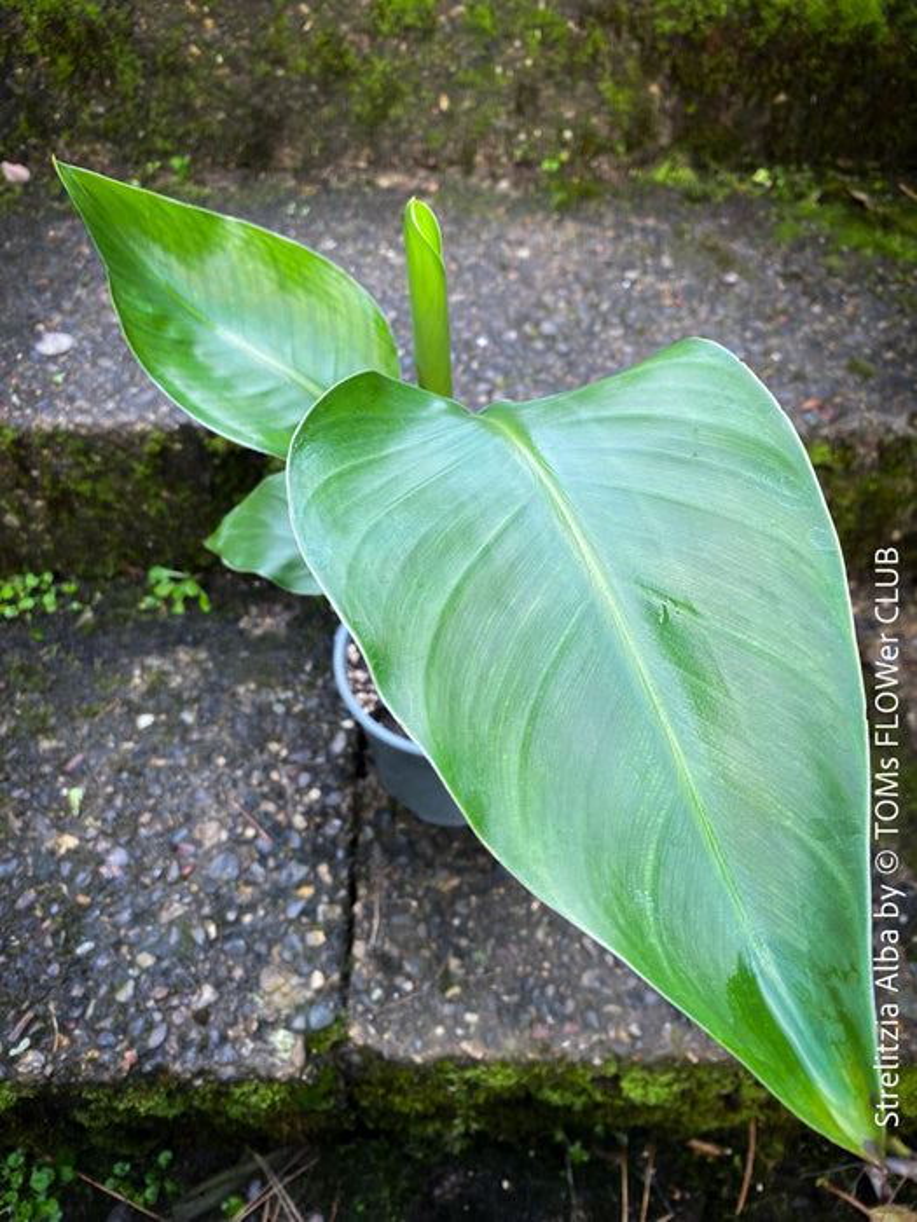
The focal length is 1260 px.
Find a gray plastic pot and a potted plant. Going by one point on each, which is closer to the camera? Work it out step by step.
Gray plastic pot: at (397, 755), depth ≈ 60.9 cm
Potted plant: at (563, 620), depth ≈ 43.0 cm
Comparison: 43.0 < 60.9
Closer to the camera: potted plant
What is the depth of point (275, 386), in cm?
54.2
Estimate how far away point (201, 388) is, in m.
0.530
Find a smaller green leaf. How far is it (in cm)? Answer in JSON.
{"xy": [227, 309], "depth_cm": 53.9}
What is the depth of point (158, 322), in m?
0.527
